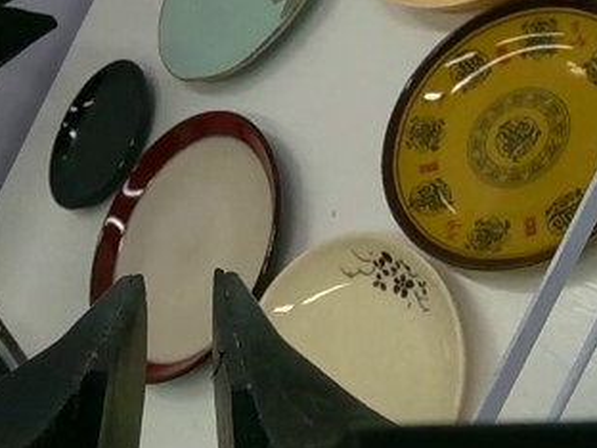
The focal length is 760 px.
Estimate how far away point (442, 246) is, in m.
0.388
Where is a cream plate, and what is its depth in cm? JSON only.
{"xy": [358, 305], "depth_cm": 42.6}
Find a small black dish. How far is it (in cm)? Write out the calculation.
Pixel: (108, 123)
Opposite edges: (61, 206), (139, 70)
Apparent size = √((139 - 61)² + (206 - 70)²) = 157 px
True size ≈ 14.8 cm
Distance from the camera = focal length · true size / apparent size = 760 · 14.8 / 157 = 71.6 cm
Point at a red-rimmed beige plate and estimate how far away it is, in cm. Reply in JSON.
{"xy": [196, 209], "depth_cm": 57.4}
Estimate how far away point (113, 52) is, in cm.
77.5
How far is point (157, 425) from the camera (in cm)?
51.9
